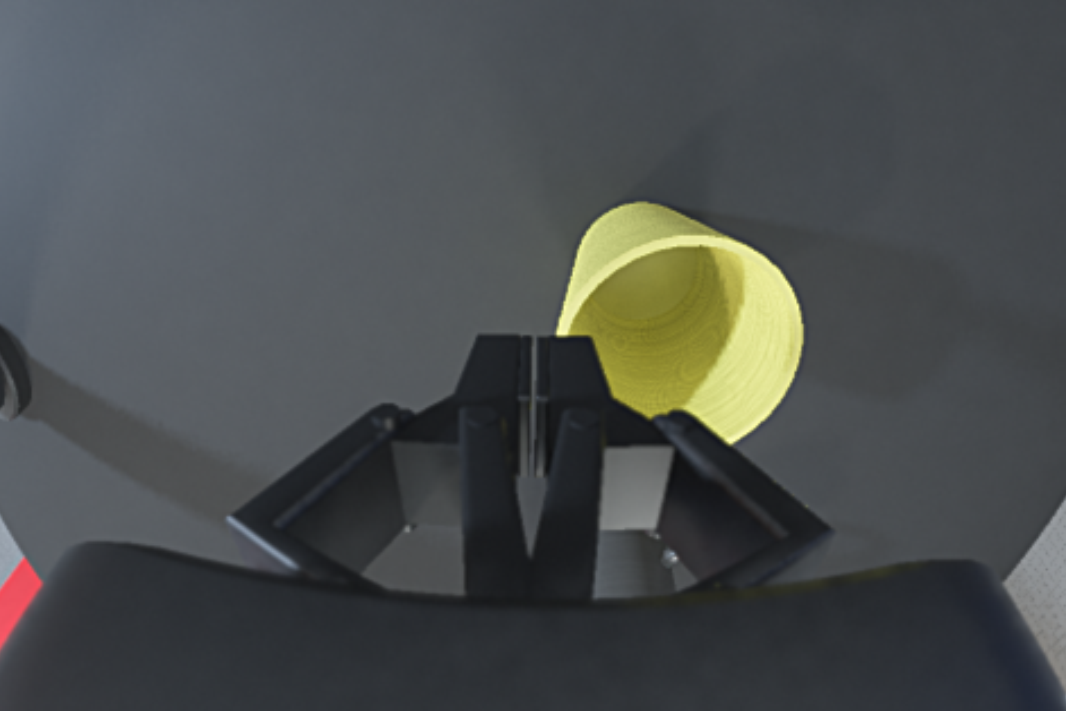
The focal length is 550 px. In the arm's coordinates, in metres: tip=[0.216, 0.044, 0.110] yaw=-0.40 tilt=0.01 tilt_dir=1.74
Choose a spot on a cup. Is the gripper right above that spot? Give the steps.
Cup: at (684, 318)
Spot straight below the gripper: (538, 208)
Error right in the picture: about 0.068 m
Error up in the picture: about -0.045 m
Picture right, in the arm's axes = (cos(yaw), sin(yaw)) = (cos(-0.40), sin(-0.40)) = (0.921, -0.389)
Picture up, in the arm's axes = (-sin(yaw), cos(yaw)) = (0.389, 0.921)
Move = error right * picture right + error up * picture up = 0.068 * (0.921, -0.389) + (-0.045) * (0.389, 0.921) = (0.045, -0.068) m
New position = tip + move = (0.216, 0.044) + (0.045, -0.068) = (0.261, -0.024) m
Distance to move = sqrt(0.045^2 + (-0.068)^2) = 0.082 m
Lined up (within 0.02 m)? 0.082 >= 0.02, so no
